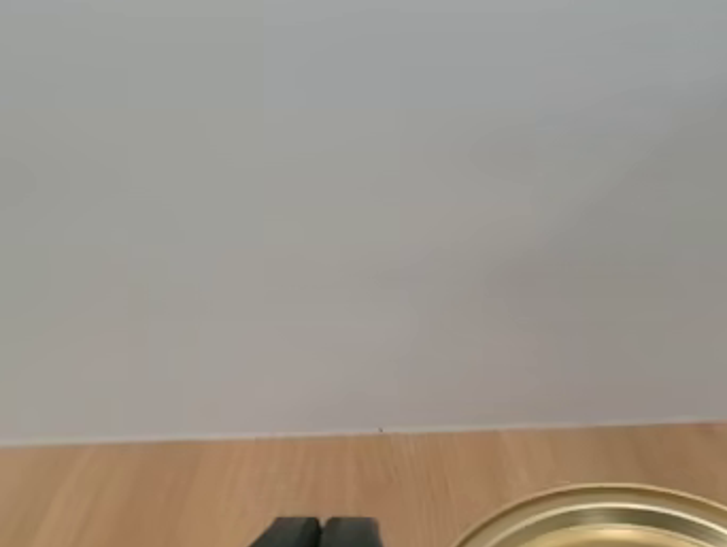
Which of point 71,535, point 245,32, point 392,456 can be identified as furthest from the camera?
point 392,456

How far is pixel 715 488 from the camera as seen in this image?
1.549 ft

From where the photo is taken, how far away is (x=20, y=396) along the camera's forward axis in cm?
54.7

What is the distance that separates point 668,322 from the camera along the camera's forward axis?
0.50 m

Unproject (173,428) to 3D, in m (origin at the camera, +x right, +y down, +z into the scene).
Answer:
(-0.126, 0.104, 0.554)

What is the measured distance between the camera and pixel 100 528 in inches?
18.79

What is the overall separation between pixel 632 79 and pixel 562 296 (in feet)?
0.43

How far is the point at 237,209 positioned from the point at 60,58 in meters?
0.12

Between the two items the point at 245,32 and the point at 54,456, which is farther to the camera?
the point at 54,456

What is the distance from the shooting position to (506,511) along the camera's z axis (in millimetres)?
363

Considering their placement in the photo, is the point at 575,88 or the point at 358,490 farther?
the point at 358,490

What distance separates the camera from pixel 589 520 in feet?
1.18

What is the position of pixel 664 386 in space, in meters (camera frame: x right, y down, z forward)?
(0.196, 0.073, 0.523)

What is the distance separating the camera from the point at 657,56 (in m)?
0.43

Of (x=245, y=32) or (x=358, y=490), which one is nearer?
(x=245, y=32)

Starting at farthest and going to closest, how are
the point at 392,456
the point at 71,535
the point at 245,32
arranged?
the point at 392,456
the point at 71,535
the point at 245,32

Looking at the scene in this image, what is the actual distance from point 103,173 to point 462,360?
0.784 feet

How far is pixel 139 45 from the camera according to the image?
43.8cm

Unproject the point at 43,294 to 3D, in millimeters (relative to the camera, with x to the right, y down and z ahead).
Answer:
(-192, 14, 511)

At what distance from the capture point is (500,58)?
0.43m

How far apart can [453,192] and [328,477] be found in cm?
19.0

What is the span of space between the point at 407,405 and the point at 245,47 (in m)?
0.24

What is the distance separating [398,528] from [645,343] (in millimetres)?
194
